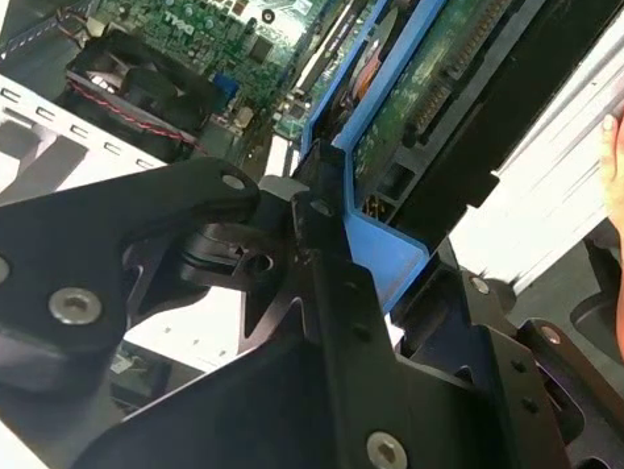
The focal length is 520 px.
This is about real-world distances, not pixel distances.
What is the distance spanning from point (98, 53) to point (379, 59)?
0.895 feet

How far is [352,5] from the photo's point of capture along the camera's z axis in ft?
1.198

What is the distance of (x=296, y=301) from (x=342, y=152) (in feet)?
0.234

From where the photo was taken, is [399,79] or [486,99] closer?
[486,99]

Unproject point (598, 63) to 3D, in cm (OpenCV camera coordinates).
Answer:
(26.7, -15.9, 46.6)

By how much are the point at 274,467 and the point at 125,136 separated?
0.317 metres

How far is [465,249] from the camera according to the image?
1.964ft

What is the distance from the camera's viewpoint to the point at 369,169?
138 mm

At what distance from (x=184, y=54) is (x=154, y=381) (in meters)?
1.693

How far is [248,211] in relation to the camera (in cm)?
11.4

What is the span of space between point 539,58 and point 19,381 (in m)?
0.111

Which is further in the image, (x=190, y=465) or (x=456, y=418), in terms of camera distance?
(x=456, y=418)

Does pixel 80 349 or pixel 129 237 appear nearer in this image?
pixel 80 349

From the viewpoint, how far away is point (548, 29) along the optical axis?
0.106 meters

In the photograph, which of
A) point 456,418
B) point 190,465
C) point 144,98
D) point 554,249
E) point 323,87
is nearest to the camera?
point 190,465

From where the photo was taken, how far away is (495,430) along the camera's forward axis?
0.271ft

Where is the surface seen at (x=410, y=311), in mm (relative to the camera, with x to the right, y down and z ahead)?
(26, 20, 135)

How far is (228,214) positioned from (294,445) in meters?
0.053

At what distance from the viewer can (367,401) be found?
72 mm

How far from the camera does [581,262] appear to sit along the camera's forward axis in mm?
1599

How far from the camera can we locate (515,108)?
0.115m

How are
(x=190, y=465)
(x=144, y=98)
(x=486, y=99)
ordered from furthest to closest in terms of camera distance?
(x=144, y=98), (x=486, y=99), (x=190, y=465)

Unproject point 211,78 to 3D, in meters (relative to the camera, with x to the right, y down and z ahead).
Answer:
(-0.091, -0.142, 0.476)
